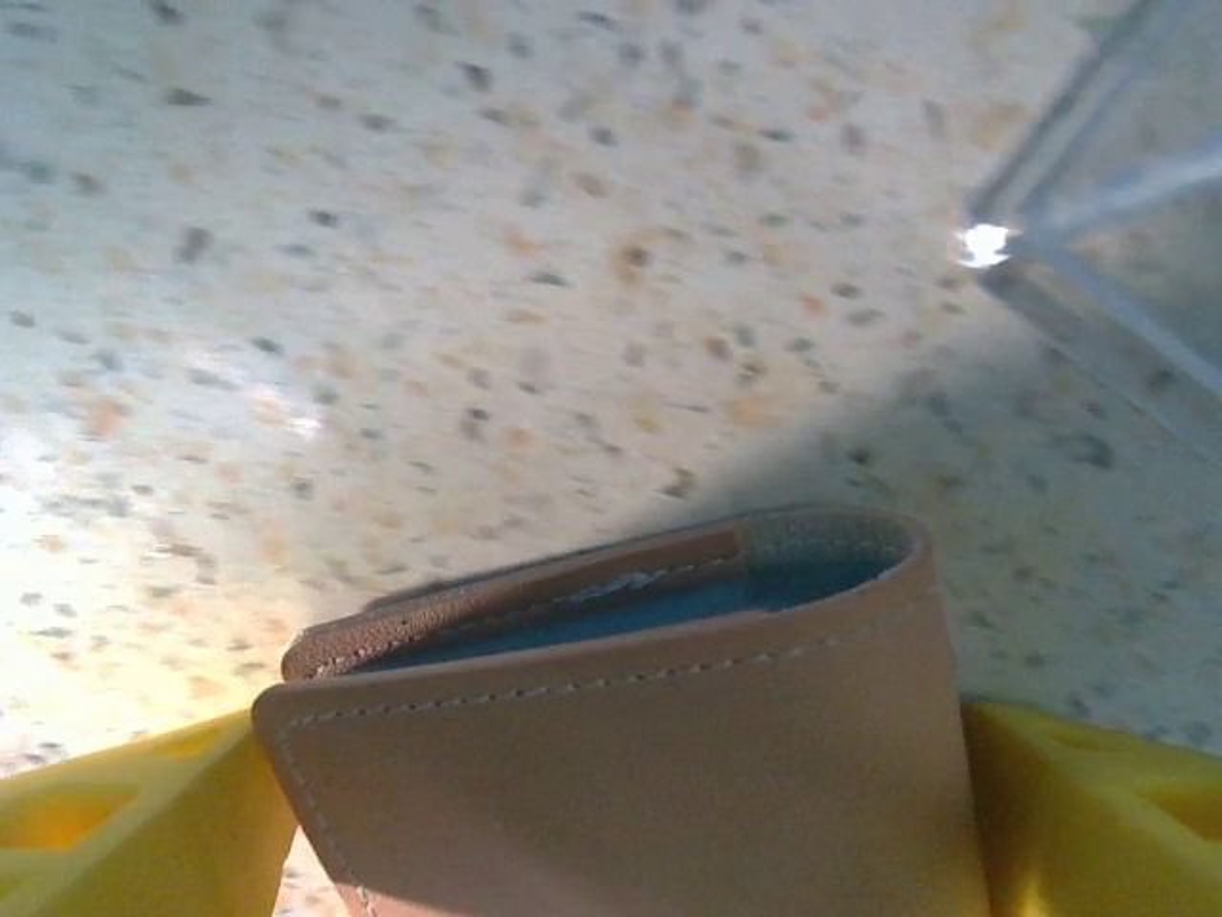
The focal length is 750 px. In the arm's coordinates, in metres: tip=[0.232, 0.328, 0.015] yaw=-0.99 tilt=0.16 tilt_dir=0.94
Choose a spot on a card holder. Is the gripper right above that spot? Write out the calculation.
Card holder: pixel (694, 721)
Spot straight below the gripper: (624, 744)
Gap right in the picture ≈ 0.007 m
Gap up in the picture ≈ 0.018 m
Picture right, in the arm's axes = (cos(yaw), sin(yaw)) = (cos(-0.99), sin(-0.99)) = (0.549, -0.836)
Picture up, in the arm's axes = (-sin(yaw), cos(yaw)) = (0.836, 0.549)
Move = gap right · picture right + gap up · picture up = 0.007 · (0.549, -0.836) + 0.018 · (0.836, 0.549) = (0.019, 0.004) m
Goal = tip + move = (0.232, 0.328) + (0.019, 0.004) = (0.251, 0.332) m
Distance to move = √(0.019² + 0.004²) = 0.019 m
Lined up (within 0.02 m)? 0.019 < 0.02, so yes
